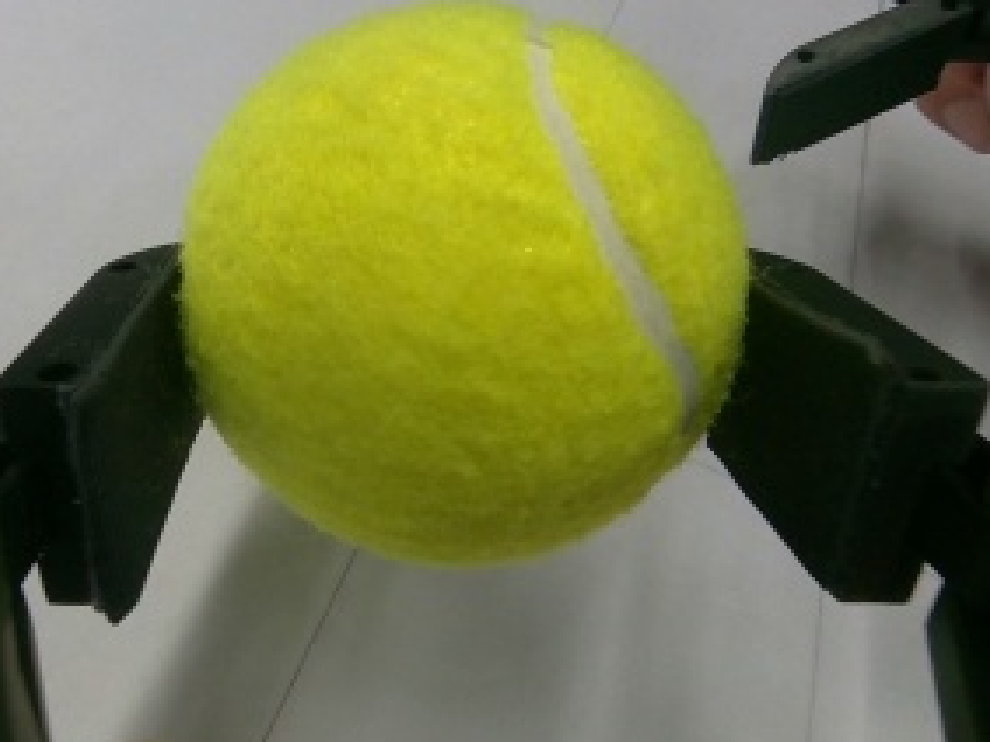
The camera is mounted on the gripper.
- How much jaw opening does the ball at (463,278) require? Tell me briefly.
- About 6.0 cm.
